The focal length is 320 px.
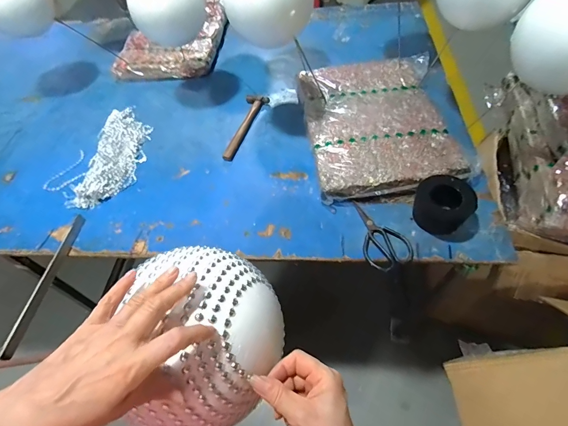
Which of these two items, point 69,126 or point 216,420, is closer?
point 216,420

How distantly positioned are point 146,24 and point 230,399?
37.43 inches

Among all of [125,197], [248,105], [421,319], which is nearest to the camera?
[125,197]

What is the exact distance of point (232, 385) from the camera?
0.953ft

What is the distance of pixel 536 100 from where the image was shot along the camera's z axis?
0.820 meters

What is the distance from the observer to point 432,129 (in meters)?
0.846

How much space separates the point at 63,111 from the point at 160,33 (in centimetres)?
51.1

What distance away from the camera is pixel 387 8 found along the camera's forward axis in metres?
1.414

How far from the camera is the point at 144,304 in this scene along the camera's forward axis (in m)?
0.263

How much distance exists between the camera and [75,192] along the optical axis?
83.4 cm

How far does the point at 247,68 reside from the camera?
1204mm

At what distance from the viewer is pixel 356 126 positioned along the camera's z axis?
2.864ft

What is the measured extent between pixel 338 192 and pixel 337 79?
0.447 metres

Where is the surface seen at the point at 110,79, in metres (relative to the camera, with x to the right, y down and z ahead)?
(-0.643, -0.495, 1.200)

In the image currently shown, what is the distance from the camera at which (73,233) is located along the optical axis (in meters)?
0.780

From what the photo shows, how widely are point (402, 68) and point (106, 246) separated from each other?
0.997 m

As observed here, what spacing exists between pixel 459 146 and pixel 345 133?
28.2cm

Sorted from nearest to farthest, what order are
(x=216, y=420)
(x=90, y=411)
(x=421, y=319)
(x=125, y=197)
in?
(x=90, y=411)
(x=216, y=420)
(x=125, y=197)
(x=421, y=319)

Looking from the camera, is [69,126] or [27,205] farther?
[69,126]

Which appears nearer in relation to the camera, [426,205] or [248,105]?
[426,205]

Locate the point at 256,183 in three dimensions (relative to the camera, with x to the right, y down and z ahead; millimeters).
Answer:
(-73, -79, 851)

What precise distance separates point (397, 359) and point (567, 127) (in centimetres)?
94.9

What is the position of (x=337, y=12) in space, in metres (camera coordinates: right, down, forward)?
(0.240, -0.906, 1.457)
